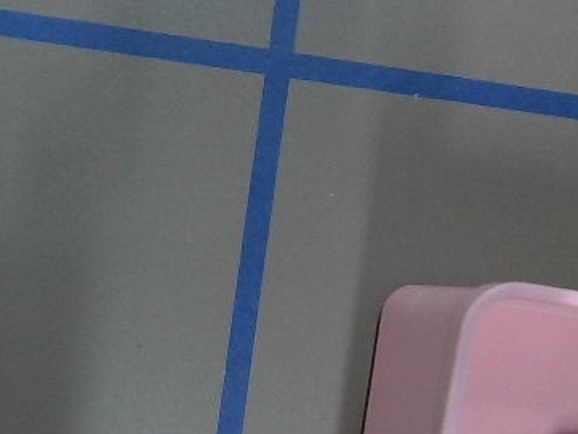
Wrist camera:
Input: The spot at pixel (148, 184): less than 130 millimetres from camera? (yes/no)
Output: No.
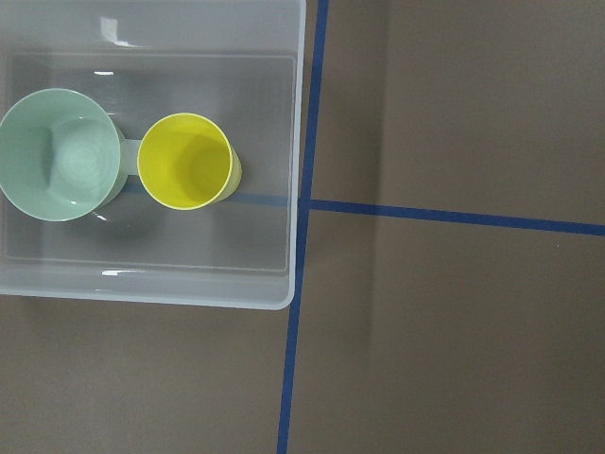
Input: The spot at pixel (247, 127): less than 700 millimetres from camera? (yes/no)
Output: Yes.
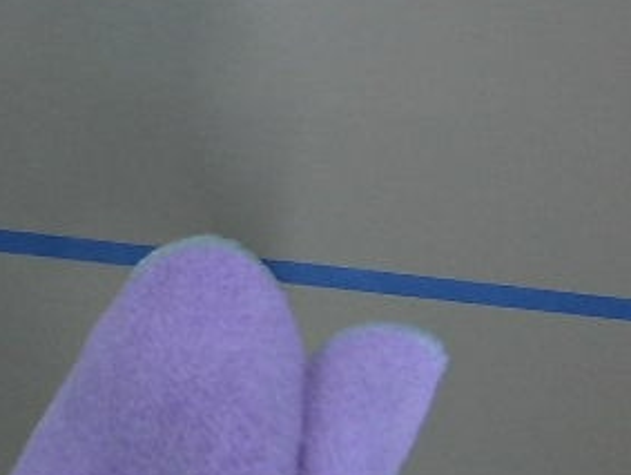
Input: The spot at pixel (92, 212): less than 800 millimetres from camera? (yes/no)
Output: Yes.
